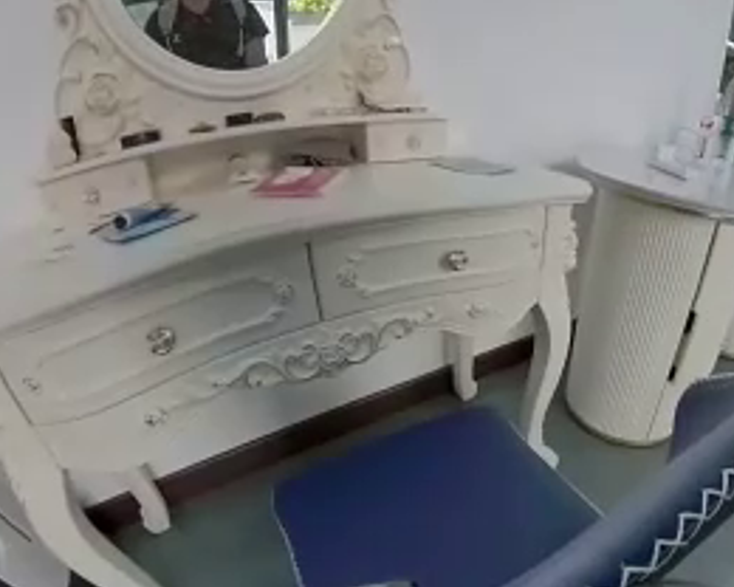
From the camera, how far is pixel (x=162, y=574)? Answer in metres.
0.92

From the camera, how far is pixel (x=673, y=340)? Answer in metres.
0.84

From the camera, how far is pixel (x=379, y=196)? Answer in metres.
0.62

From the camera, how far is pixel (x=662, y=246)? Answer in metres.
0.78

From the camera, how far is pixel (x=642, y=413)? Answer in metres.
0.95

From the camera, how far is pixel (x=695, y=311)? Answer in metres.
0.79

